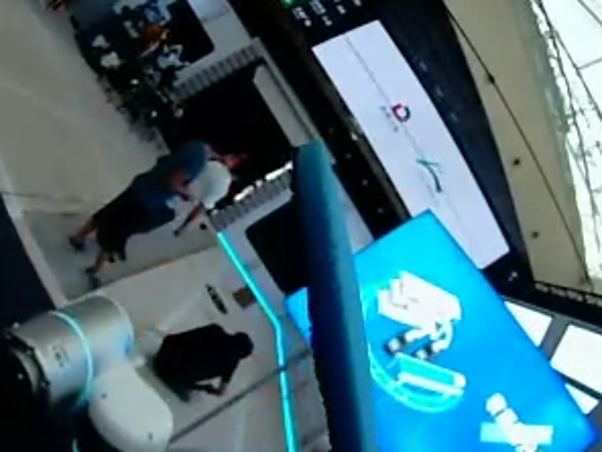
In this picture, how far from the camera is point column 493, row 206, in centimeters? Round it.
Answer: about 616 centimeters
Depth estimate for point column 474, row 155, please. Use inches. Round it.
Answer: about 236 inches
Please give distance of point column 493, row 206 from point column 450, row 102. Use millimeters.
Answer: about 1730 millimeters
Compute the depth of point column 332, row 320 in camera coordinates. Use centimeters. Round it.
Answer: about 7 centimeters
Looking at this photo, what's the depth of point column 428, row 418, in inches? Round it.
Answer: about 48 inches
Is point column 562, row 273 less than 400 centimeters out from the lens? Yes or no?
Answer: no
